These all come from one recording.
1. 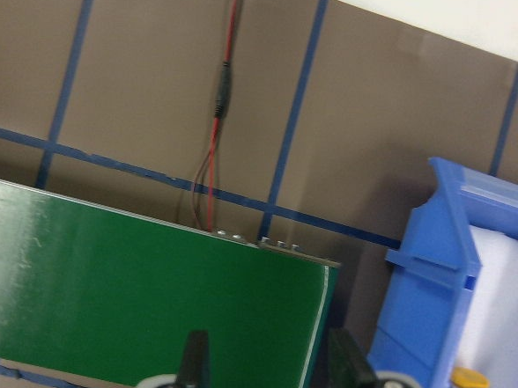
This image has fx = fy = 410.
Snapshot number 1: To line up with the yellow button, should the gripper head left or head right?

right

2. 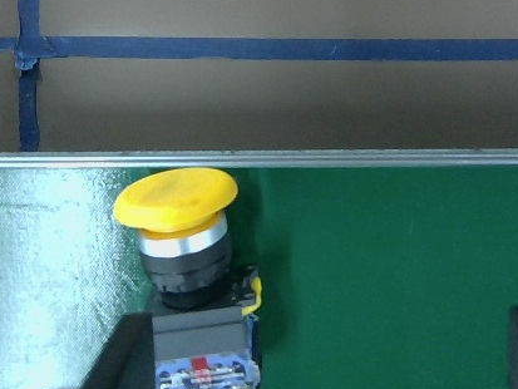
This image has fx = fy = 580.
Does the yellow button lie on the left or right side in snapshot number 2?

left

